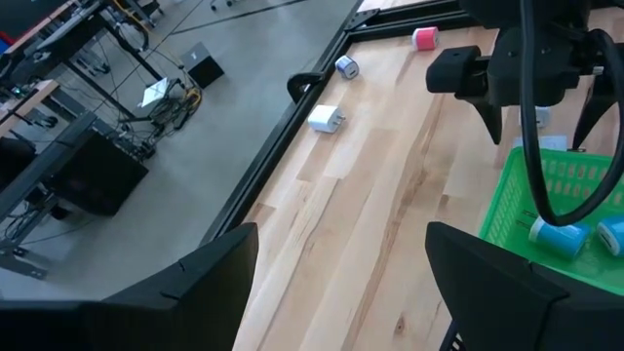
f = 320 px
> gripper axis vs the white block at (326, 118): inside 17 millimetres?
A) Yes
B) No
B
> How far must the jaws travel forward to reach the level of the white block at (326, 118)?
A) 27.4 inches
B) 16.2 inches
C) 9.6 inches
B
